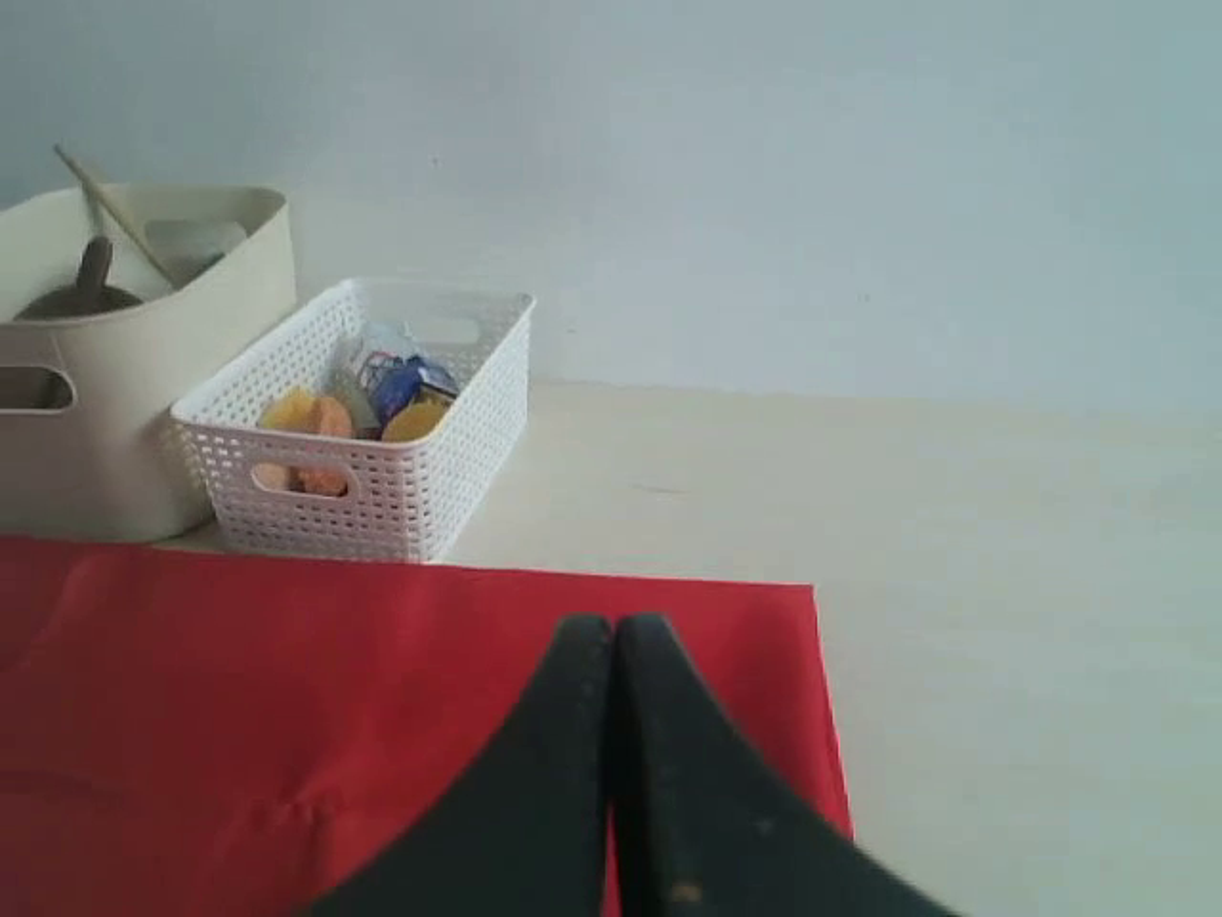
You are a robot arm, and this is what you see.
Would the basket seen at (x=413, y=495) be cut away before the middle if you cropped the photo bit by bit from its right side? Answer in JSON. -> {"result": "no"}
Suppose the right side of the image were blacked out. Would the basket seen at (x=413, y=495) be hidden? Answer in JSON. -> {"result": "no"}
